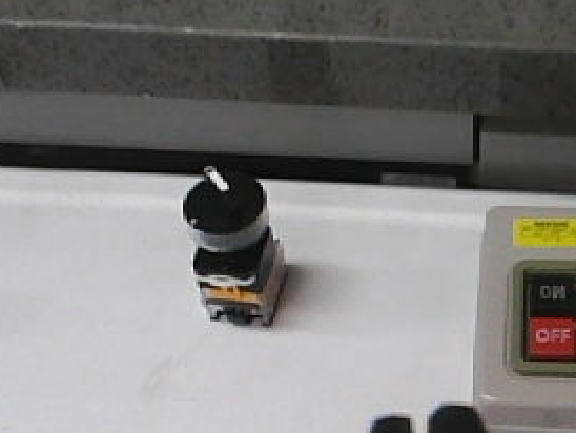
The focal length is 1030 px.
Input: How far is the surface at (87, 13) from me, looking through this camera?
Output: Relative to the camera, the surface at (87, 13) sits at a depth of 48.2 centimeters.
Input: nearer the camera? the surface at (28, 192) or the surface at (429, 74)
Output: Of the surface at (28, 192) and the surface at (429, 74), the lower depth value goes to the surface at (429, 74).
Input: For the log: distance between the surface at (371, 408) and the surface at (463, 276)?
Output: As the crow flies, the surface at (371, 408) to the surface at (463, 276) is 8.2 centimeters.
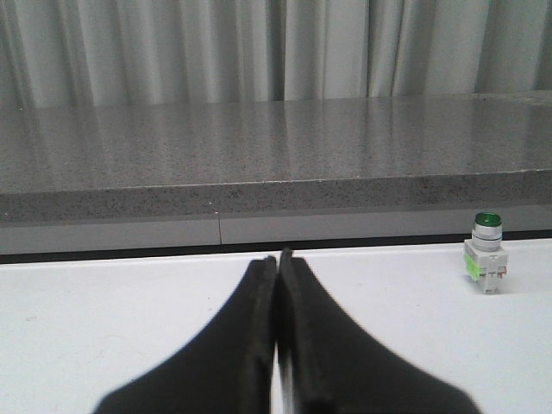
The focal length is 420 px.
Input: How far is the surface at (394, 336) from me, looking through this camera?
Output: Relative to the camera, the surface at (394, 336) sits at a depth of 38.8 centimeters.
Input: nearer the camera? the surface at (320, 253) or the surface at (360, 21)
Output: Of the surface at (320, 253) and the surface at (360, 21), the lower depth value goes to the surface at (320, 253).
Input: For the log: distance between the surface at (9, 371) and the surface at (320, 253)?
Output: As the crow flies, the surface at (9, 371) to the surface at (320, 253) is 34.1 centimeters.
